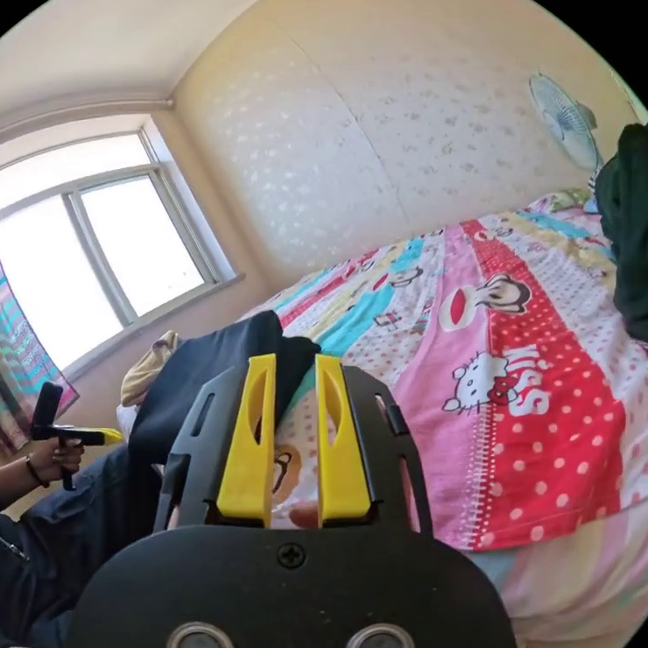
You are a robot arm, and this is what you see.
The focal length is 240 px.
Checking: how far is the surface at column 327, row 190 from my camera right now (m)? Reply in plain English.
The camera is separated from the surface at column 327, row 190 by 1.76 meters.
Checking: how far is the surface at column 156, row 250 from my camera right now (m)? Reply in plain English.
The camera is separated from the surface at column 156, row 250 by 1.76 meters.
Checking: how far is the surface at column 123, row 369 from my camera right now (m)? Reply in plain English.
The camera is separated from the surface at column 123, row 369 by 1.22 meters.
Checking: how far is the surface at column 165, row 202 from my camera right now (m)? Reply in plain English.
The camera is separated from the surface at column 165, row 202 by 1.89 meters.
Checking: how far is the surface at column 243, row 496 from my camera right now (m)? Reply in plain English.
The camera is separated from the surface at column 243, row 496 by 0.05 meters.
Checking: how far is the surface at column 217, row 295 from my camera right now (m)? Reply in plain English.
The camera is separated from the surface at column 217, row 295 by 1.94 meters.
